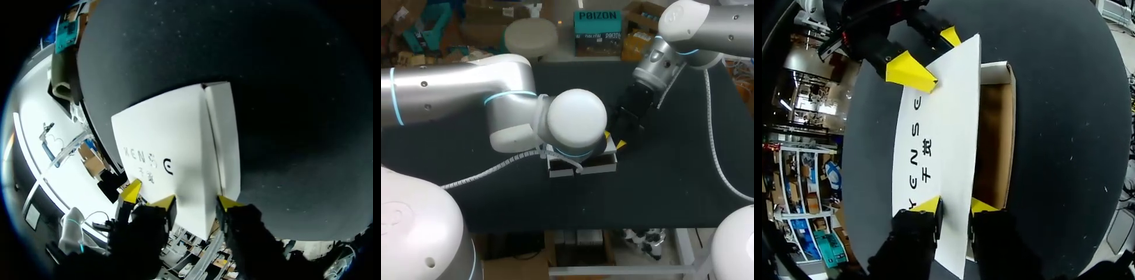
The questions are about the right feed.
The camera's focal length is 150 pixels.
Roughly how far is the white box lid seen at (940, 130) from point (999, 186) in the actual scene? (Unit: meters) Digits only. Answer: 0.085
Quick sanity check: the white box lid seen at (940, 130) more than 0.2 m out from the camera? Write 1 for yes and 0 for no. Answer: 0
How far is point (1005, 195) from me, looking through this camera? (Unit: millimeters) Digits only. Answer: 134
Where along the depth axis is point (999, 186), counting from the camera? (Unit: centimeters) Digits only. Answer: 13.8
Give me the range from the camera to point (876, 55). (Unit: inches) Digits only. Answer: 3.4
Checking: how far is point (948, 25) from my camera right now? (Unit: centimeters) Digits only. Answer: 10.7
